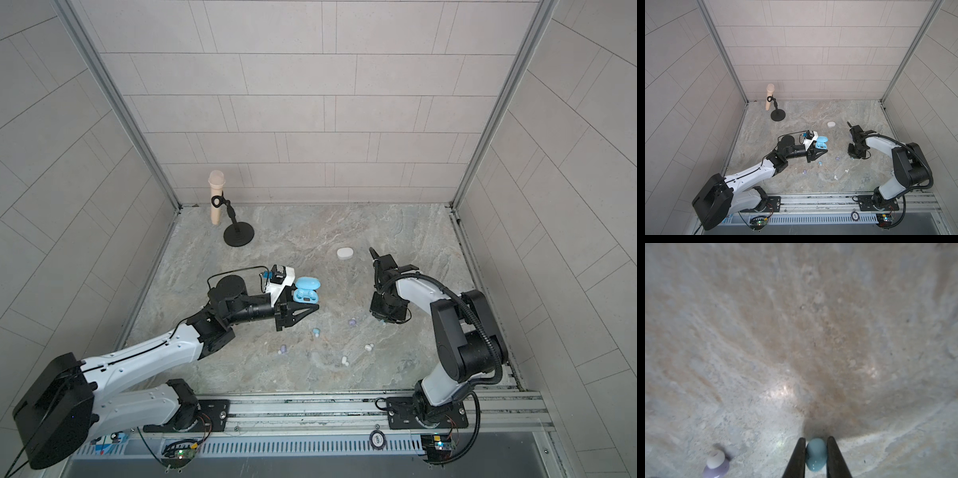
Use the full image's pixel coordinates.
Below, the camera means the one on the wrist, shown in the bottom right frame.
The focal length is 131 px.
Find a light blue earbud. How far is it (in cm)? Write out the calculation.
Pixel: (816, 454)
Endpoints: (805, 454), (827, 454)
Size in the image = 827 - 805 = 22 px
Physical size ≈ 1.3 cm
Distance from the camera = focal length × physical size / size in the image = 131 × 1.3 / 22 = 7.7 cm
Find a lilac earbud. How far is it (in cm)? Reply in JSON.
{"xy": [716, 465], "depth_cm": 10.9}
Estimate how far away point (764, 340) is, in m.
0.070
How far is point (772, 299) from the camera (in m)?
0.061
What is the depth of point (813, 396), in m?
0.082
